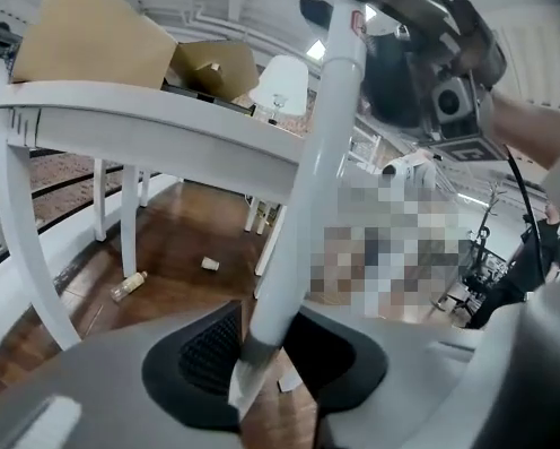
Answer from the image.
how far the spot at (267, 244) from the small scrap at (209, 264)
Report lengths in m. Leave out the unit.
0.400

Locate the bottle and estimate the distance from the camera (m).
(128, 287), 0.612 meters

